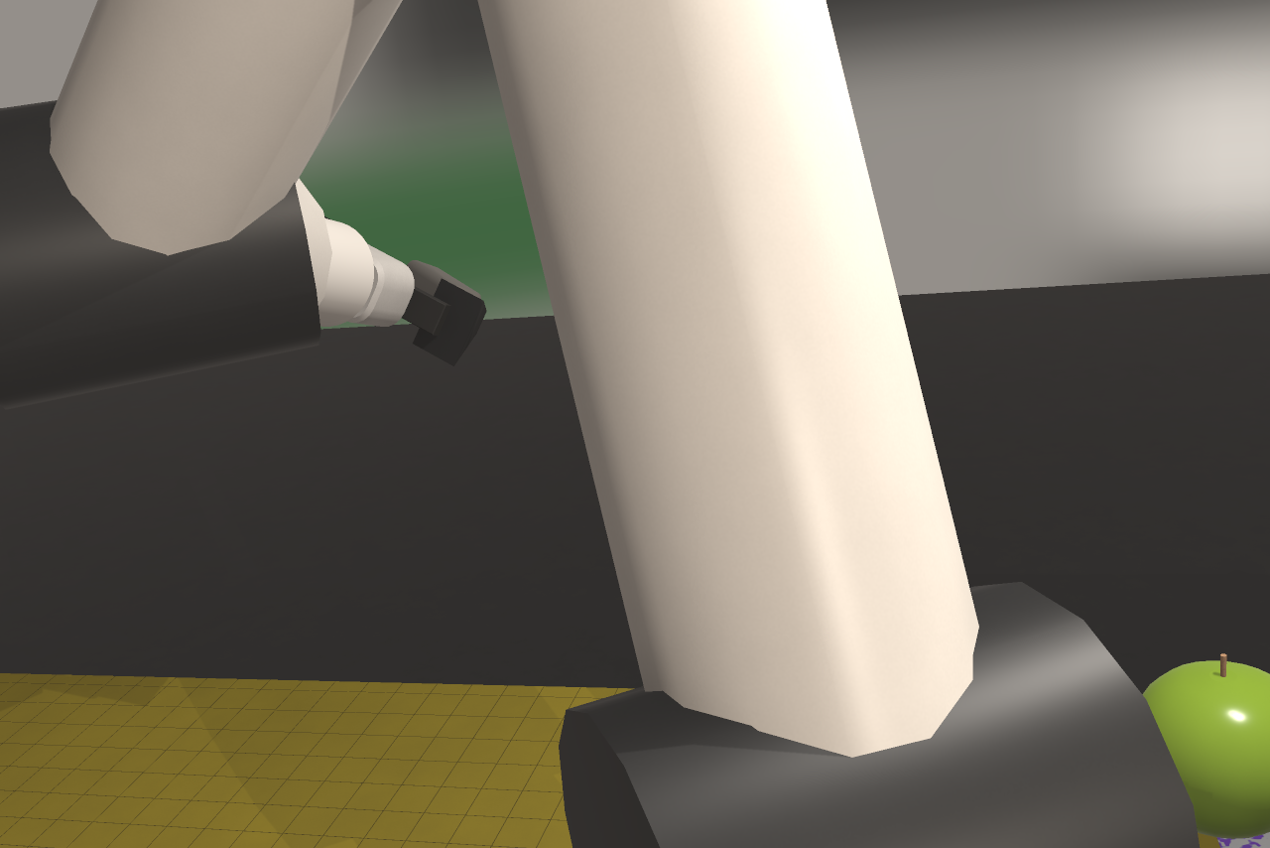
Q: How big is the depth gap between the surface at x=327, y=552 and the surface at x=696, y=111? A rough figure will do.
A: 3095 millimetres.
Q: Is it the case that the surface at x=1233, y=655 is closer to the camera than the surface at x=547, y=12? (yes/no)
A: No.
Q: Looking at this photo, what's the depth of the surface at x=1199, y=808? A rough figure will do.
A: 575 millimetres.
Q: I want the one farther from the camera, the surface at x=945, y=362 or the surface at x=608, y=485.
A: The surface at x=945, y=362.
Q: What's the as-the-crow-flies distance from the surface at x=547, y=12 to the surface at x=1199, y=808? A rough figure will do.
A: 461 millimetres.
